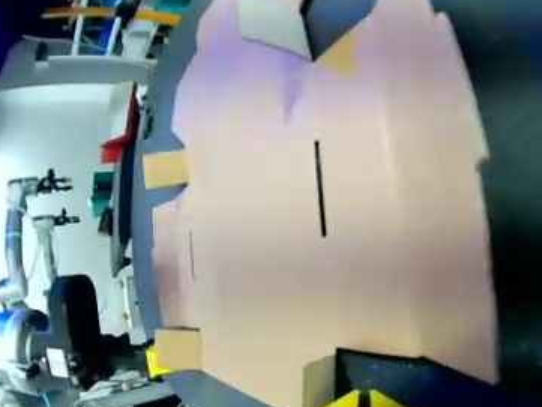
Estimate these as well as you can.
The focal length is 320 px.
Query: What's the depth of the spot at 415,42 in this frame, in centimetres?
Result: Approx. 10 centimetres.
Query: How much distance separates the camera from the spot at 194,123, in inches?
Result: Approx. 12 inches.
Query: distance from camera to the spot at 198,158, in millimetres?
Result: Approx. 284 millimetres.
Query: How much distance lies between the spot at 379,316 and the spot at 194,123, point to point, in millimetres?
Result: Approx. 266 millimetres.
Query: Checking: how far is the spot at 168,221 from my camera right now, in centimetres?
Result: Approx. 34 centimetres.
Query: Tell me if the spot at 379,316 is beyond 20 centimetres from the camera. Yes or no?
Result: No.
